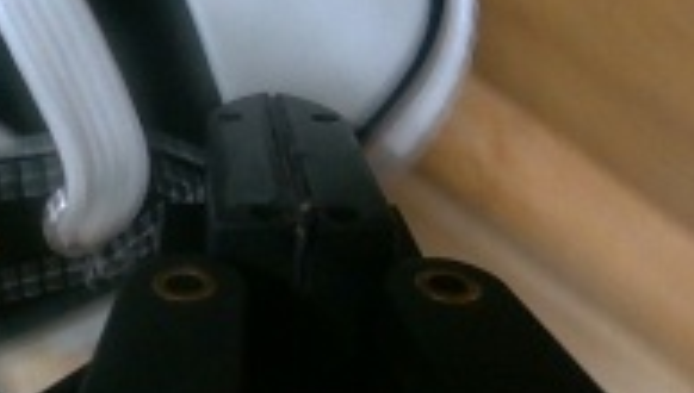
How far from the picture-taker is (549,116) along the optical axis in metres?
0.165

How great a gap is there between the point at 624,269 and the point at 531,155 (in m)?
0.027

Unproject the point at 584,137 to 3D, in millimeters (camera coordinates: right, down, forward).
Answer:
(46, -12, 166)

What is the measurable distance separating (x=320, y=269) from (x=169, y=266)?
1.5 centimetres

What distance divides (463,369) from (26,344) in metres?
0.078

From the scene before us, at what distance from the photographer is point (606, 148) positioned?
16.7 cm

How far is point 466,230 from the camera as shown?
159 millimetres

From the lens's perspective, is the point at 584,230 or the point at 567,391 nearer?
the point at 567,391

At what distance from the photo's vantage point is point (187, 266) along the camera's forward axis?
0.076 metres

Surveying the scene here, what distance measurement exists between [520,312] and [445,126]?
0.278 feet

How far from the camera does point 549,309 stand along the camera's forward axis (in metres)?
0.163

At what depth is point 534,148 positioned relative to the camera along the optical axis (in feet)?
0.523

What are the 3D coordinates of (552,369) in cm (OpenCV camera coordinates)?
(1.6, 1.3, 6.7)

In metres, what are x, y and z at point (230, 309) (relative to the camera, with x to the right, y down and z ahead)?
(-0.011, 0.010, 0.070)

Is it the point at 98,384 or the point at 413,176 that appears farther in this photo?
the point at 413,176

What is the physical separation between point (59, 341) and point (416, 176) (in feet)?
0.245

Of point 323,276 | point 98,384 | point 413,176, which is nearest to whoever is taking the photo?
point 98,384

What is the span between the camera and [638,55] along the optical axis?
172 mm

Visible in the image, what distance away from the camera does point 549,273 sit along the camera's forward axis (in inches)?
6.39

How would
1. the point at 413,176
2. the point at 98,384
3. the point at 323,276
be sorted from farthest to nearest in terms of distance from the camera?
the point at 413,176
the point at 323,276
the point at 98,384

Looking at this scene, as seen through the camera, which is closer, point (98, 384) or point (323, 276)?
point (98, 384)

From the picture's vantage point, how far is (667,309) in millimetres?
162
